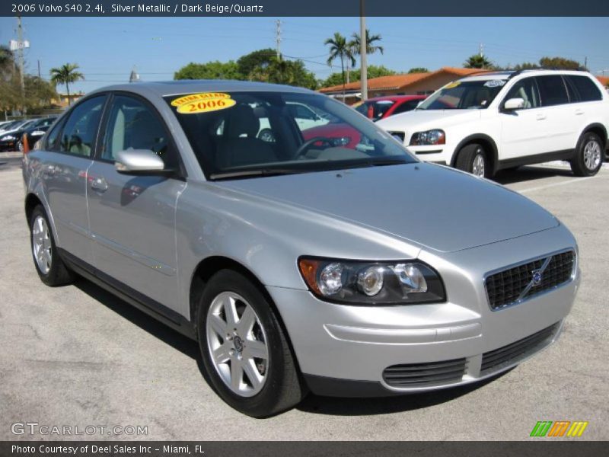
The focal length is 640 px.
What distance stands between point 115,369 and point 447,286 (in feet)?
6.83

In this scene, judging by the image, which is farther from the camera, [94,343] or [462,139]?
[462,139]

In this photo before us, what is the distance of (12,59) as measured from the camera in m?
47.1

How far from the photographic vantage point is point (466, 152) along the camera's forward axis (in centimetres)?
923

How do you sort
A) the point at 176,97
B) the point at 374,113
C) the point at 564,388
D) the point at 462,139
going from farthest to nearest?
the point at 374,113 → the point at 462,139 → the point at 176,97 → the point at 564,388

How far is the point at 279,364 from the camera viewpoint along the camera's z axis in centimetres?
281

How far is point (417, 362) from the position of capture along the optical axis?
8.78 ft

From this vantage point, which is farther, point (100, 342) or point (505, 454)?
point (100, 342)

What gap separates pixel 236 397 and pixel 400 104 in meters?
11.7

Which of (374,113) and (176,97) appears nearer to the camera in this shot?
(176,97)

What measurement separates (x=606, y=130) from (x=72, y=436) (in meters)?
10.3

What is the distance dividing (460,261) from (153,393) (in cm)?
178

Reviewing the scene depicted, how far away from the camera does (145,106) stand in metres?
3.98

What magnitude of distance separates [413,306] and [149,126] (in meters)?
2.11

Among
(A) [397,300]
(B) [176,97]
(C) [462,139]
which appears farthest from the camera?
(C) [462,139]

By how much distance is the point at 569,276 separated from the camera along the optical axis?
3.16 metres

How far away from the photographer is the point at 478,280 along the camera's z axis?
8.76 feet

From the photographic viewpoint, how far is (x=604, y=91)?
1091 cm

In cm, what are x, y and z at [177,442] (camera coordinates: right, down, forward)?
(-58, 98, 292)

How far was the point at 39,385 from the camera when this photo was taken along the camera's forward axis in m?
3.55

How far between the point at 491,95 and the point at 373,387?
26.0 ft

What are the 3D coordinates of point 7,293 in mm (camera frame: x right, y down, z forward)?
(-2454, 537, 5293)

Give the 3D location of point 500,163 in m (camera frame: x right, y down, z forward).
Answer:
(2.93, -0.97, 9.58)
